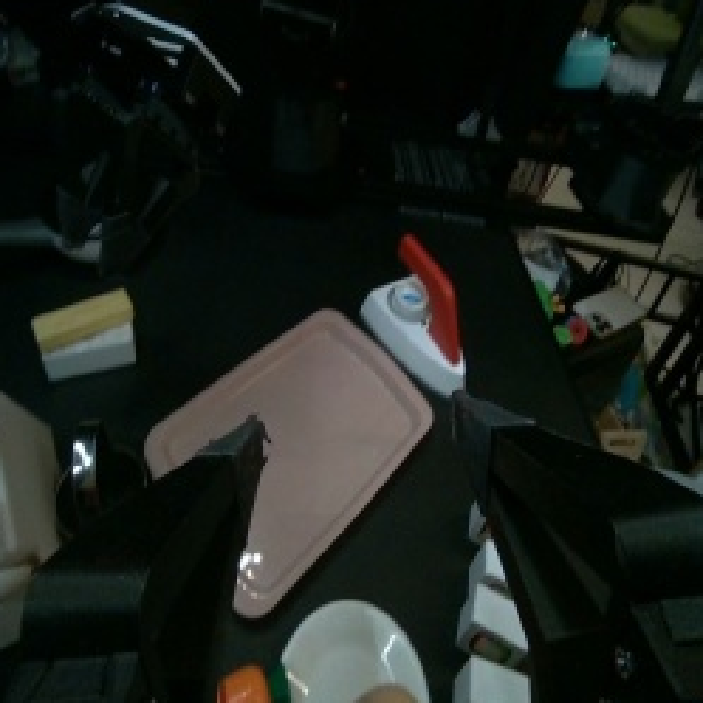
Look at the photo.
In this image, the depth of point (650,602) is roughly 7.1 cm.
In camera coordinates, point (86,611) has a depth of 6.8 cm.
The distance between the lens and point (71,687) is 6.7 cm.
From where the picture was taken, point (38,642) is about 6.7 cm away.
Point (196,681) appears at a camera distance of 9.7 cm.
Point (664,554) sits 7.1 cm from the camera.
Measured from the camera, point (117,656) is 6.8 cm away.
